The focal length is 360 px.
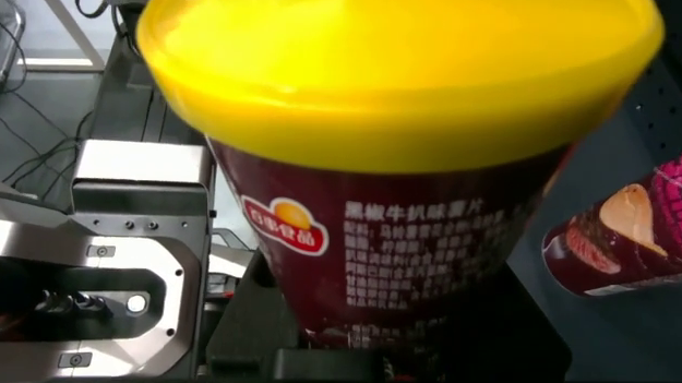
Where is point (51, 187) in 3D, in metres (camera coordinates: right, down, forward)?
(-1.007, -0.015, 1.237)

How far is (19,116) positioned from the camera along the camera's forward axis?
1.362 m

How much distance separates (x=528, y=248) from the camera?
0.299 m

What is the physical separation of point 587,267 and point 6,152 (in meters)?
1.737

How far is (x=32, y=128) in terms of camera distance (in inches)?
52.60

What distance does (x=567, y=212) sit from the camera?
316 millimetres

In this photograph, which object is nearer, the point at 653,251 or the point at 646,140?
the point at 653,251

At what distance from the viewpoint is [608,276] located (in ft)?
0.788

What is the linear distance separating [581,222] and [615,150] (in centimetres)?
14.1

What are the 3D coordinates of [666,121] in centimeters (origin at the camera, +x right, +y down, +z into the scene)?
(30.8, -6.6, 34.4)

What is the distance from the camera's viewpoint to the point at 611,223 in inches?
9.23

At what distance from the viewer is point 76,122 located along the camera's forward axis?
53.30 inches

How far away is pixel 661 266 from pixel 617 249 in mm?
25

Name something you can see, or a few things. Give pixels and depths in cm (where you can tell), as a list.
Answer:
- standing can [633,239]: 21.7 cm
- held can [404,183]

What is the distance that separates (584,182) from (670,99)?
0.385 feet

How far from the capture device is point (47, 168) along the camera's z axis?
4.157ft

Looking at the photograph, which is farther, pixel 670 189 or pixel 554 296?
pixel 554 296

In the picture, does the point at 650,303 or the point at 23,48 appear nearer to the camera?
the point at 650,303
